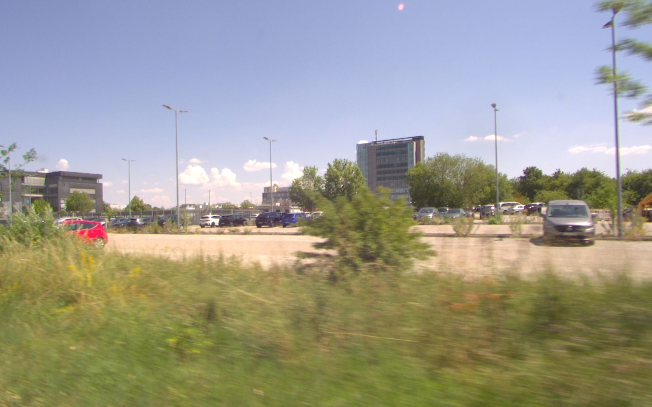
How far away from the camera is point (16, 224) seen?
14.6 m

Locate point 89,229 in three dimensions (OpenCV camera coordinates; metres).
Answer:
(-11.78, 1.25, 19.87)

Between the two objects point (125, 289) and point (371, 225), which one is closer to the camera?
point (125, 289)

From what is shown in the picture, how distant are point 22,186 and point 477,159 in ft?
174

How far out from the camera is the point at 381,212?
27.0 ft

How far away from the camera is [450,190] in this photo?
5484cm

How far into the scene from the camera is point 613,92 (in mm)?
4869

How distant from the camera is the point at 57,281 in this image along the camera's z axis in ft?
19.8

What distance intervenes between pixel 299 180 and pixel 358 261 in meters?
58.2

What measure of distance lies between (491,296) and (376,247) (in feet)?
9.44

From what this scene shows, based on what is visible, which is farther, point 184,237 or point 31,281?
point 184,237

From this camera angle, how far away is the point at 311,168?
66.7 m

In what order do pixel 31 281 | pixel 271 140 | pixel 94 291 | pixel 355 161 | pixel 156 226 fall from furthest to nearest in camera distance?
pixel 355 161
pixel 271 140
pixel 156 226
pixel 31 281
pixel 94 291

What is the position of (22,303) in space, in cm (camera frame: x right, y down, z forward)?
(-466, 148, 601)

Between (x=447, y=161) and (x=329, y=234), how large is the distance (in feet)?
168

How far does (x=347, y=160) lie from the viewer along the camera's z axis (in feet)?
205

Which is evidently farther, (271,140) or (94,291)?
(271,140)

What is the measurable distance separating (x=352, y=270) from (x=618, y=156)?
61.7 feet

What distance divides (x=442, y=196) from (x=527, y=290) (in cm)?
5208

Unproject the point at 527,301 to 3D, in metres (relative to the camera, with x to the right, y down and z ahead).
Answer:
(2.65, 1.25, 5.62)

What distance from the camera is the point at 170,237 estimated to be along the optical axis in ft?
94.2

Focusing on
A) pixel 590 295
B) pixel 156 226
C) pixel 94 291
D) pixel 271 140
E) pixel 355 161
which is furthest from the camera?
pixel 355 161

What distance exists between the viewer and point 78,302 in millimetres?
6053
